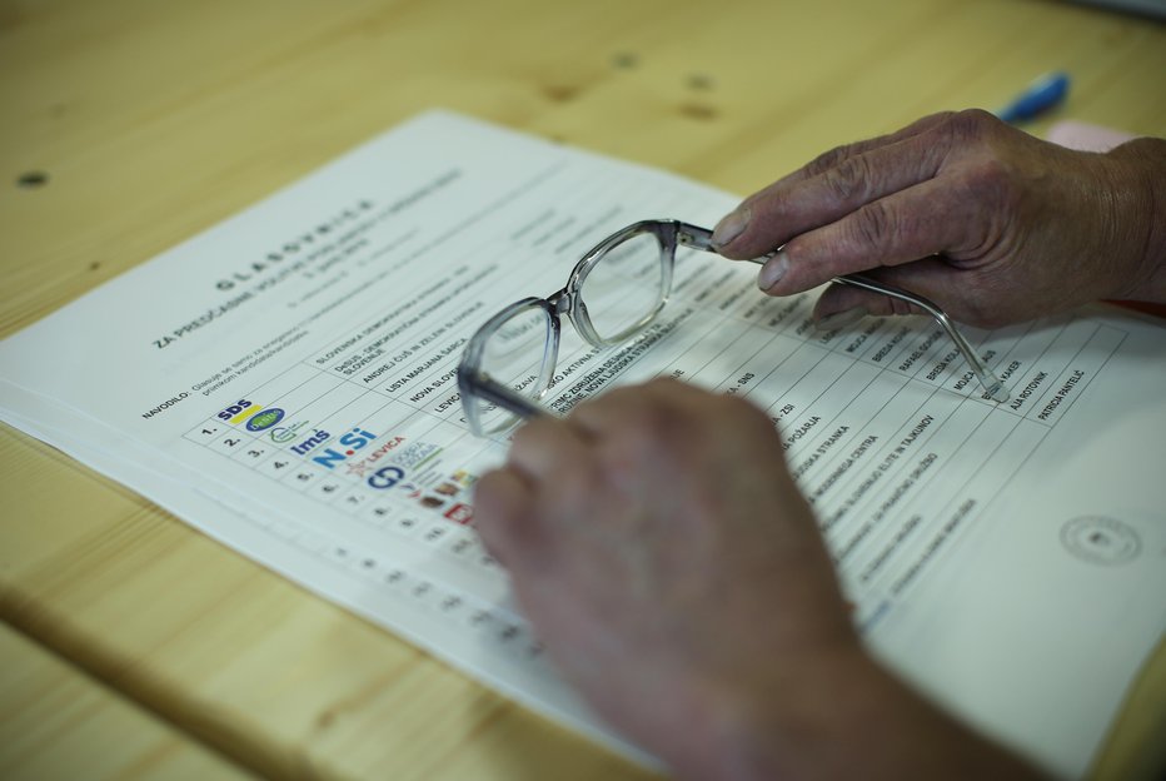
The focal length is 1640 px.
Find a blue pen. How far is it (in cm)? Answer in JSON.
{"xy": [1036, 98], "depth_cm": 75.3}
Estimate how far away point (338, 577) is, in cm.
53.6
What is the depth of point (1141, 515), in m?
0.541
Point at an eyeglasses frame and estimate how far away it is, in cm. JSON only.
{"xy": [589, 336], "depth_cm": 62.2}
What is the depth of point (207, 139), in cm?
78.8
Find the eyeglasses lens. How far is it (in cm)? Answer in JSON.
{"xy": [516, 363], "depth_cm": 62.0}
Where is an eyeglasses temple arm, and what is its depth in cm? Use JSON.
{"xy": [940, 318], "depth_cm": 60.4}
